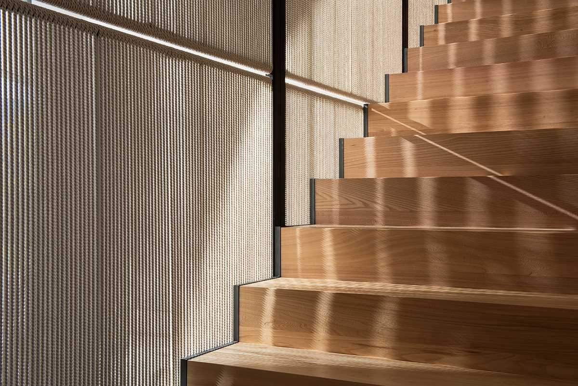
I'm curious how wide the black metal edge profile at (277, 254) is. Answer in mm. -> 21 millimeters.
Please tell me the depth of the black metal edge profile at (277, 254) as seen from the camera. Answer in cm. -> 319.0 centimeters.
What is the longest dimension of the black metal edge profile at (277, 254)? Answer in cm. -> 16.8 centimeters.
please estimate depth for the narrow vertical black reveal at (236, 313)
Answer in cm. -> 294.2 centimeters.
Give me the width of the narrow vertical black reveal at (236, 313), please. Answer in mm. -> 16 millimeters.
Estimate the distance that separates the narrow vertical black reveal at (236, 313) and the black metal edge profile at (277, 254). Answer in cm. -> 32.4 centimeters.
